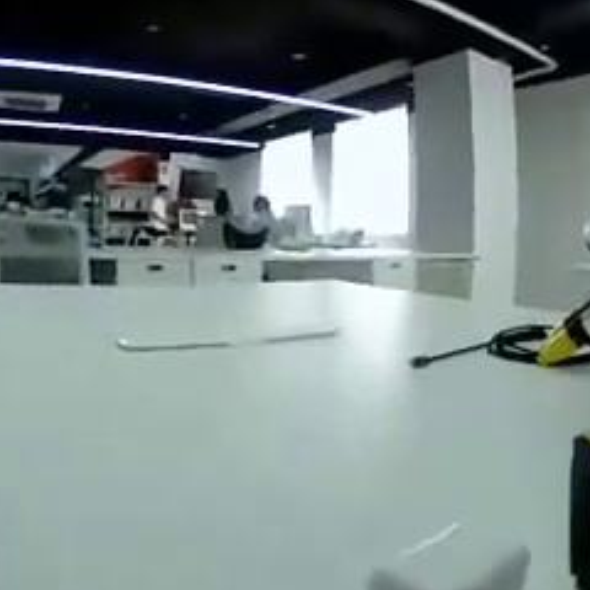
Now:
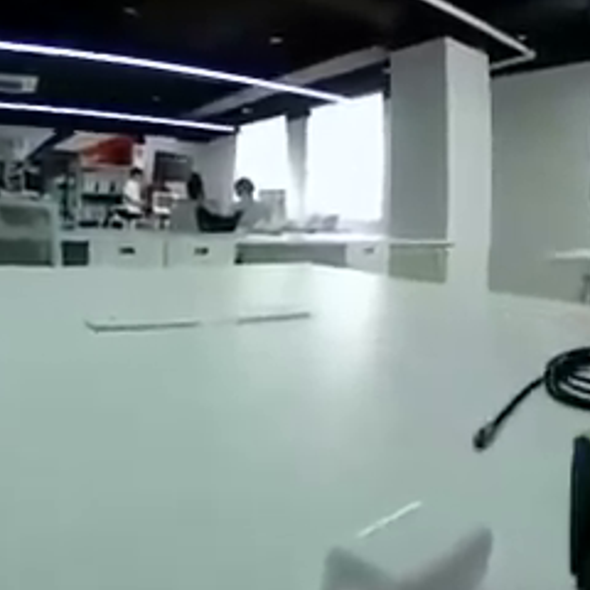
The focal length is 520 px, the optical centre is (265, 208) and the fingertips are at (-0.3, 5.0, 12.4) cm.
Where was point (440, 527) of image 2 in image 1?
[480, 547]
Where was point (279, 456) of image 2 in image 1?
[313, 477]
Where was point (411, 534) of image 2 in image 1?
[452, 555]
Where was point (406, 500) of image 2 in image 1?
[447, 521]
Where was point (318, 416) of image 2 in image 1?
[349, 436]
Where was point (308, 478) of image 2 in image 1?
[343, 499]
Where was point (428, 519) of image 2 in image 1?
[468, 540]
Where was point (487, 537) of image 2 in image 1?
[525, 554]
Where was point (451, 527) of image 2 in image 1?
[490, 546]
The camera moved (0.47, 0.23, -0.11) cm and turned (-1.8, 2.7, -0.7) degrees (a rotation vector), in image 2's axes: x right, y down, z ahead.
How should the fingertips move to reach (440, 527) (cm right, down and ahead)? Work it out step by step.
Match in image 1: (480, 547)
Lens distortion: too large to triangulate
Estimated depth: about 13.4 cm
Right of the camera: about 5.5 cm
Down from the camera: about 10.1 cm
From the fingertips = (right, down, depth) - fingertips = (5.5, 10.1, 13.4) - (-0.3, 5.0, 12.4) = (5.8, 5.1, 1.0) cm
Would the fingertips close on that exact spot? no
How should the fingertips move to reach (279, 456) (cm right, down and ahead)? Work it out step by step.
Match in image 1: (313, 477)
Lens distortion: too large to triangulate
Estimated depth: about 27.2 cm
Right of the camera: about 0.7 cm
Down from the camera: about 14.1 cm
From the fingertips = (right, down, depth) - fingertips = (0.7, 14.1, 27.2) - (-0.3, 5.0, 12.4) = (1.0, 9.1, 14.8) cm
Would the fingertips close on that exact spot? no
